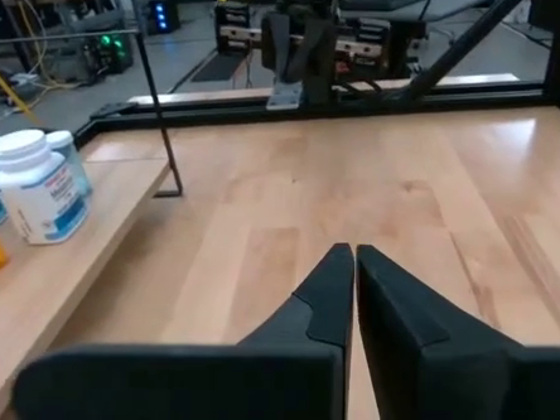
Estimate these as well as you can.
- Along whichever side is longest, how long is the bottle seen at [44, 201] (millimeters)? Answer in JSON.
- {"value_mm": 89}
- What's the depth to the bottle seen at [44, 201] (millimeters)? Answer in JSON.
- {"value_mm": 309}
